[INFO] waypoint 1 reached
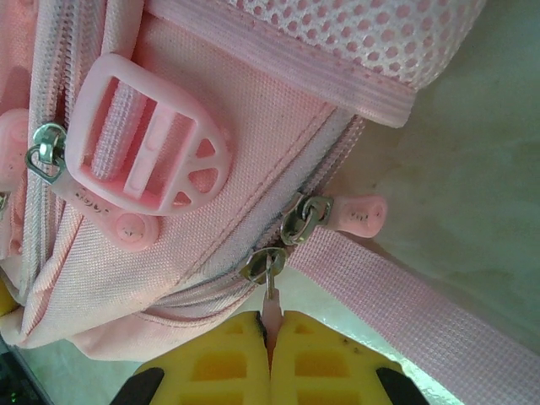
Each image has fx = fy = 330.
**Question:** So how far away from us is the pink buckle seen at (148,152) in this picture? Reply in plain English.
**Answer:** 7.8 cm from the camera.

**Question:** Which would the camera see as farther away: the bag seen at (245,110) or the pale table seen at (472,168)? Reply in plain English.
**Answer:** The pale table sits farther back.

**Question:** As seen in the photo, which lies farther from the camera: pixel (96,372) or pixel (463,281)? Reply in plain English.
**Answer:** Pixel (96,372) sits farther back.

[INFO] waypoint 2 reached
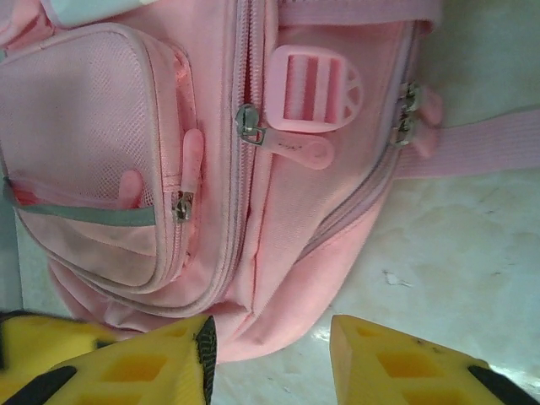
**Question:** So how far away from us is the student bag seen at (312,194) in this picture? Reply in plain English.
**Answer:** 15.2 cm from the camera.

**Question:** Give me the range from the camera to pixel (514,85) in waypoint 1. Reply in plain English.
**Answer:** It's 9.9 cm away.

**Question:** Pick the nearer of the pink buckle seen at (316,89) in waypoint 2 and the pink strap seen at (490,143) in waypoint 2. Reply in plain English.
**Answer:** The pink buckle.

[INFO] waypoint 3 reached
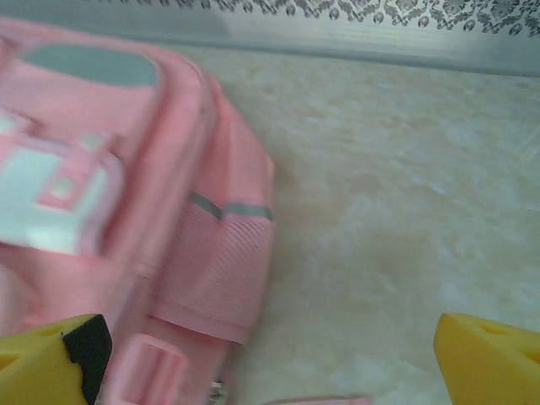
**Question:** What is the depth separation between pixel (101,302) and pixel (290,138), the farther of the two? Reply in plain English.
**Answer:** 19.8 cm behind.

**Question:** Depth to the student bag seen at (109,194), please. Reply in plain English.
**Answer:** About 18.6 cm.

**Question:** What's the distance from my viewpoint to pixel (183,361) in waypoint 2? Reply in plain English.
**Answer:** Somewhere near 6.7 cm.

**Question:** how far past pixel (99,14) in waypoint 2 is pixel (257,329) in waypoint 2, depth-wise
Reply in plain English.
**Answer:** I'd say 4.4 cm.

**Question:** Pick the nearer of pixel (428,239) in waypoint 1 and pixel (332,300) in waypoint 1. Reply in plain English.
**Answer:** Pixel (428,239) in waypoint 1, I think.

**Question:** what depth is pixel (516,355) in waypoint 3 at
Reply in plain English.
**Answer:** Approximately 6.6 cm.

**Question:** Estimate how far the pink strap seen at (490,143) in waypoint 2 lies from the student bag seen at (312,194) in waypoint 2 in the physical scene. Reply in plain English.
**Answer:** Just about 9.3 cm.

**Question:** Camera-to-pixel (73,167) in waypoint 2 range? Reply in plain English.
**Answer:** Looks like 19.1 cm.

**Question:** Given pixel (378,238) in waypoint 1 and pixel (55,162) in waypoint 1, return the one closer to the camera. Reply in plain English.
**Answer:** Looks like pixel (55,162) in waypoint 1.

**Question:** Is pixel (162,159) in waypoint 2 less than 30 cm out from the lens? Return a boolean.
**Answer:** true

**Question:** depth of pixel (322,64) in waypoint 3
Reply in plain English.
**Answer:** Around 44.9 cm.

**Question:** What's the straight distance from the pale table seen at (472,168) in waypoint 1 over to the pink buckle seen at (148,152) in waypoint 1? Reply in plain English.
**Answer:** Straight line: 9.8 cm.

